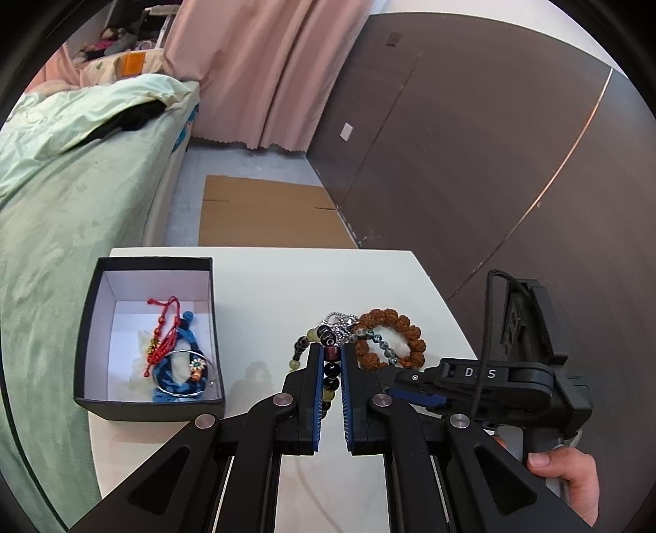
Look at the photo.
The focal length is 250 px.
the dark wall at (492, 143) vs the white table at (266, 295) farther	dark wall
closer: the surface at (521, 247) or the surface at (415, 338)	surface at (415, 338)
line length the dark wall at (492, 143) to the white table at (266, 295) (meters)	0.731
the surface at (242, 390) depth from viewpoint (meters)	0.185
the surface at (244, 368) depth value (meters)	0.198
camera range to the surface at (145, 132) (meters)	0.403
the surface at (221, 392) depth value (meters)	0.127
